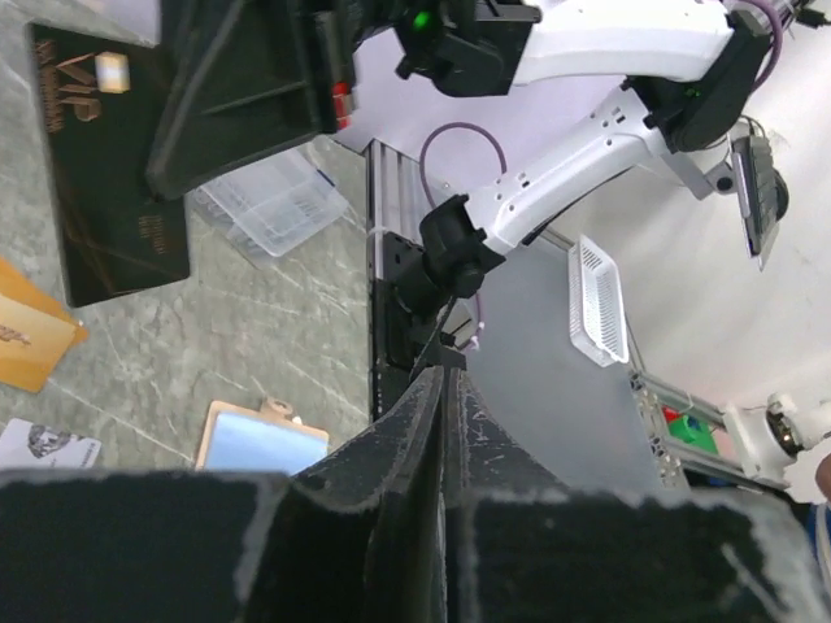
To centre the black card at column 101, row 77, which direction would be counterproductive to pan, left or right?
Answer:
right
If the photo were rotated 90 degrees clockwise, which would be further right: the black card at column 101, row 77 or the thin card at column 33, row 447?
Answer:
the black card
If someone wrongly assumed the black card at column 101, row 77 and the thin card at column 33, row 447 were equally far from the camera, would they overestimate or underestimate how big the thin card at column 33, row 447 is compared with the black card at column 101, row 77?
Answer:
underestimate
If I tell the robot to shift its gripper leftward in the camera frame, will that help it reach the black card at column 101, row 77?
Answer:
yes
